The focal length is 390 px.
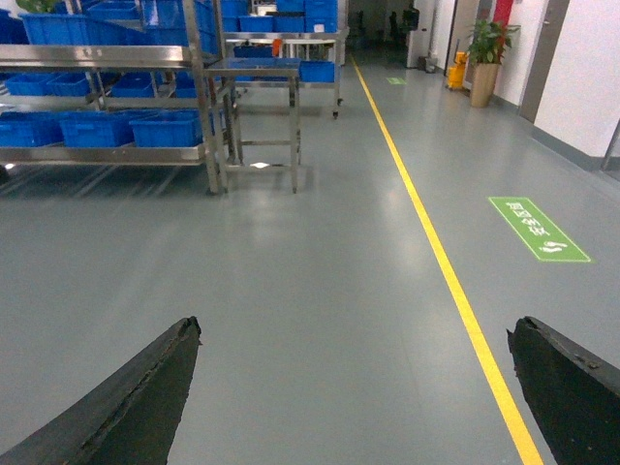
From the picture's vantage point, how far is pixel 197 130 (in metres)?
2.398

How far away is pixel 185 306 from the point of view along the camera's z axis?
1617 millimetres

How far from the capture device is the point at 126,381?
7.4 centimetres

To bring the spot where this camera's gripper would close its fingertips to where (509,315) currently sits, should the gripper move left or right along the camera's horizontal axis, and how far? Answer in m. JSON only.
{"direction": "right", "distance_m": 0.778}

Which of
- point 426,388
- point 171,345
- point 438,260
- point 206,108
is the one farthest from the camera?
point 206,108

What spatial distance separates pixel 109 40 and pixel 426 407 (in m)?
2.496

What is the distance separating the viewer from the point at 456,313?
1.588 meters

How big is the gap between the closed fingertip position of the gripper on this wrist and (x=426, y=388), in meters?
1.310

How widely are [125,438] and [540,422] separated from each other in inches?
3.47

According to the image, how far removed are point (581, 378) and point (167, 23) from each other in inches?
112.19

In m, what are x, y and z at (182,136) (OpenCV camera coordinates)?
(-0.780, -0.609, 2.268)

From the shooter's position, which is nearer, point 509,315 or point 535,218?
point 509,315

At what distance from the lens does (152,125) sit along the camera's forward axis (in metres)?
2.243

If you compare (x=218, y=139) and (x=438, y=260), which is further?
(x=218, y=139)

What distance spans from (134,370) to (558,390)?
0.290ft

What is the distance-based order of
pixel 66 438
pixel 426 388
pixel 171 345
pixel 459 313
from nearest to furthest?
pixel 66 438 → pixel 171 345 → pixel 426 388 → pixel 459 313

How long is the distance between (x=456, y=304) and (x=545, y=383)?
1.657 meters

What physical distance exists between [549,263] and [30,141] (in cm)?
293.4

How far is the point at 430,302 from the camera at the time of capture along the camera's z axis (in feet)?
5.407

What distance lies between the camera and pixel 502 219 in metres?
2.313

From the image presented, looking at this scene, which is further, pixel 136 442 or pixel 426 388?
pixel 426 388

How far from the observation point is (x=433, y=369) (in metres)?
1.343

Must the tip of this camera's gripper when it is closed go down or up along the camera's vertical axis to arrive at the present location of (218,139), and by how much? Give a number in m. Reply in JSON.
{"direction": "up", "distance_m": 0.650}

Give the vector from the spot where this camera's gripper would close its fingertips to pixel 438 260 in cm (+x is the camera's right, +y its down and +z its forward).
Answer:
(59.2, 7.4, 182.2)

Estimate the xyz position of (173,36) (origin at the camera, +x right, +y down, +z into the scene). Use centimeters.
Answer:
(-88.6, -127.1, 241.2)

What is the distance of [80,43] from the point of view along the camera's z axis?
6.737ft

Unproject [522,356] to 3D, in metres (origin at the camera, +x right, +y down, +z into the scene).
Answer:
(0.051, 0.029, 0.096)
